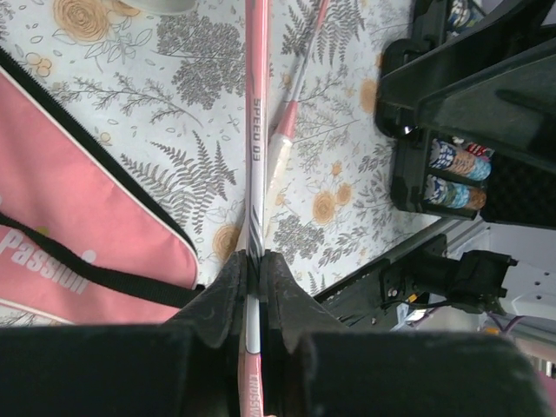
Q1. ok so pixel 449,88 and pixel 104,287, which one is further away from the camera in this shot
A1. pixel 104,287

Q2. what is distance of pixel 89,81 to the camera
[mm]
A2. 289

Q3. What's the depth of pixel 34,266 in this frame? [mm]
A3. 260

